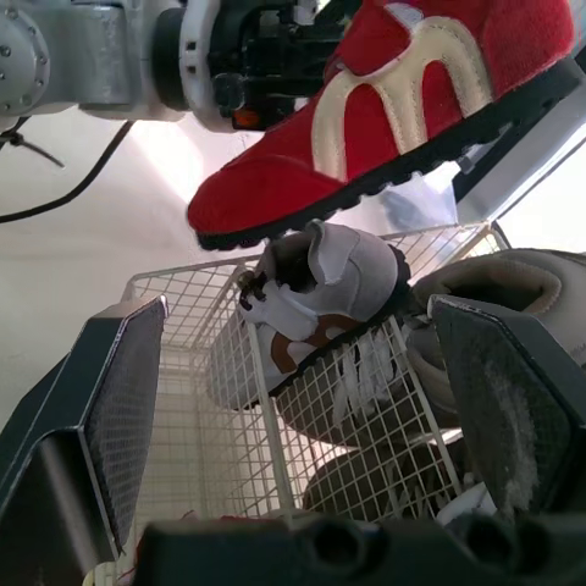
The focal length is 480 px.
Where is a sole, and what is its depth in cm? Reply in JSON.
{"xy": [523, 106], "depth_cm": 14.1}
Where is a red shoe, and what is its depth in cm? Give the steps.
Position in the image: (427, 76)
Edges: (344, 37), (408, 177)
Apparent span = √((408 - 344)² + (177 - 37)²) = 154 px
True span ≈ 5.1 cm
Depth = focal length × true span / apparent span = 480 × 5.1 / 154 = 15.9 cm
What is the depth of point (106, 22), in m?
0.22
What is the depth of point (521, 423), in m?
0.07
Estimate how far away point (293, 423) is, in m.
0.36
